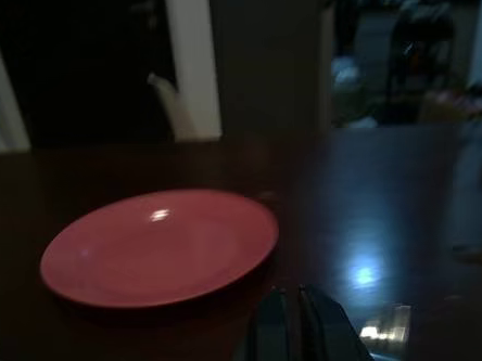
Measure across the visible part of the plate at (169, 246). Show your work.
True span ≈ 18.7 cm
Opposite edges: (41, 274), (277, 223)
Apparent span = √((277 − 41)² + (274 − 223)²) = 241 px
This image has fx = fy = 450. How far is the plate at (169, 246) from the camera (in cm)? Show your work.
Distance = focal length × true span / apparent span = 450 × 18.7 / 241 = 34.9 cm
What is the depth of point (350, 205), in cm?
44.0
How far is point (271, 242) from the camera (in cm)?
34.2
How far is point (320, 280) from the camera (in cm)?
32.7
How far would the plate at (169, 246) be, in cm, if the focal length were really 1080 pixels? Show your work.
Distance = focal length × true span / apparent span = 1080 × 18.7 / 241 = 83.8 cm
